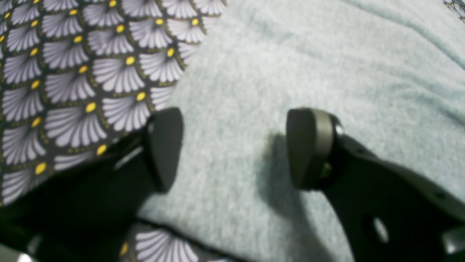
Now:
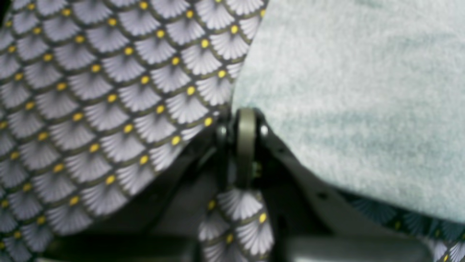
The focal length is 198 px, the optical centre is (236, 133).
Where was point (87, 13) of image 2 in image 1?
out of view
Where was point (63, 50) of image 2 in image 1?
out of view
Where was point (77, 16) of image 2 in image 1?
out of view
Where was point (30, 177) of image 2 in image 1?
out of view
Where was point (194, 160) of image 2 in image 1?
on the gripper
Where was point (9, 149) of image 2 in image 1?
out of view
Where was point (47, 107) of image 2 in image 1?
out of view
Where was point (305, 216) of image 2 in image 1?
on the gripper
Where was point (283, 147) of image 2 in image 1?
on the gripper
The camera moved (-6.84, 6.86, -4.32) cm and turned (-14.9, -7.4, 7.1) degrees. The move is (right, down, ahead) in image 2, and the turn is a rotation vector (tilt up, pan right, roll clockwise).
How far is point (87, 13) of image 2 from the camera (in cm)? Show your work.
Same point in image 1: out of view, so can't triangulate
Estimated depth ≈ 16.1 cm
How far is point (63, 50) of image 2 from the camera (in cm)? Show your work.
Same point in image 1: out of view, so can't triangulate
Estimated depth ≈ 15.6 cm
